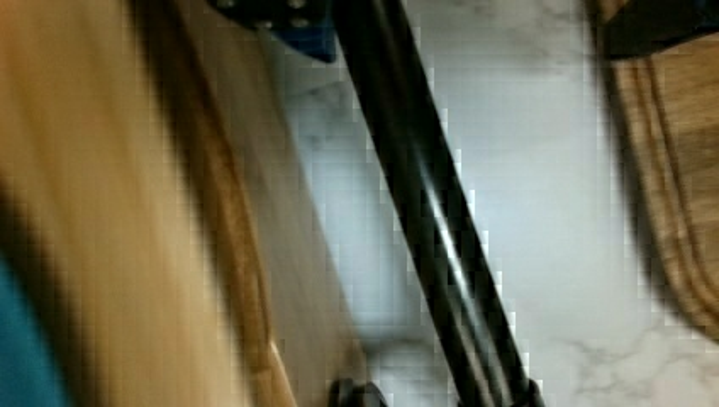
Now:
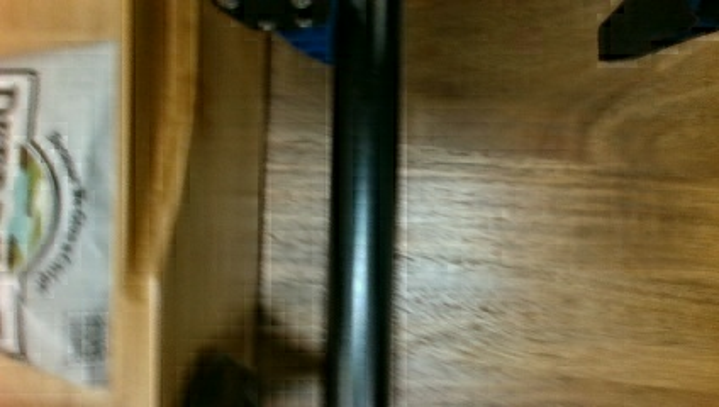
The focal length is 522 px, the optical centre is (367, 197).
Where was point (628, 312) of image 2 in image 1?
out of view
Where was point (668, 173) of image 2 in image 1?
out of view
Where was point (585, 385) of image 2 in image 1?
out of view
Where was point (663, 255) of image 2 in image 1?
out of view
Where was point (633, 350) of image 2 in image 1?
out of view
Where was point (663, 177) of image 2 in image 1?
out of view
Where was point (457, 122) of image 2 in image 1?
out of view
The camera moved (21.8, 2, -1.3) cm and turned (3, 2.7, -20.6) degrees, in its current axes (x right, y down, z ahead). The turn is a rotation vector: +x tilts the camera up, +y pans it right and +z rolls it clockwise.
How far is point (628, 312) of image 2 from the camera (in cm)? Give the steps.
Match in image 1: out of view, so can't triangulate
Estimated depth ≈ 21.3 cm
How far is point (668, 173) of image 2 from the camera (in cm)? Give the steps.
Match in image 1: out of view, so can't triangulate
Estimated depth ≈ 21.3 cm
